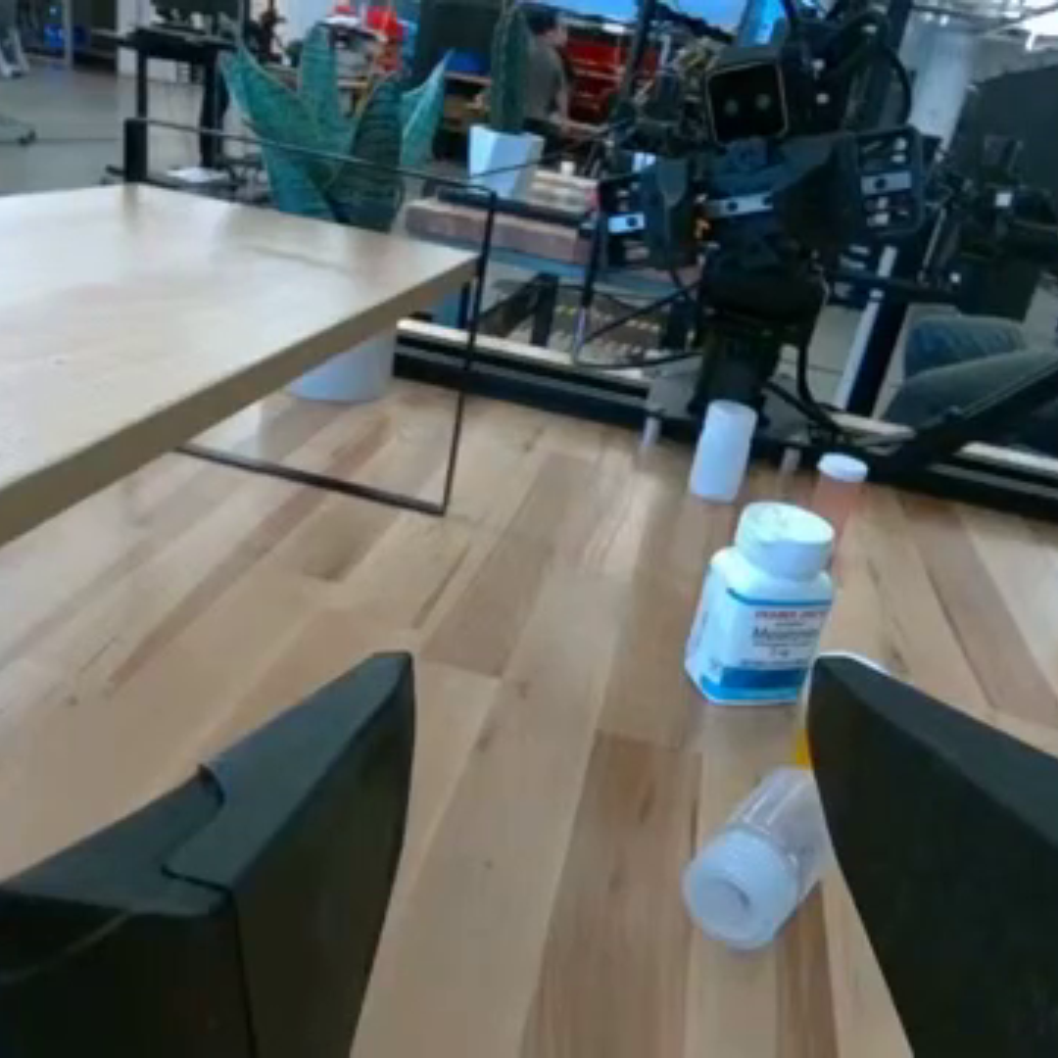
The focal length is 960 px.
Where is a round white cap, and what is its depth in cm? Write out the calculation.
Location: (736, 880)
Opposite edges: (704, 931), (776, 849)
Size in the image = sqrt((776 - 704)^2 + (931 - 849)^2) = 109 px
Physical size: about 3.4 cm
Depth = focal length * physical size / size in the image = 960 * 3.4 / 109 = 29.9 cm
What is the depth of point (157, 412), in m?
0.22
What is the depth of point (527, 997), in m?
0.27
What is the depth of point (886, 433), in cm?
73.6
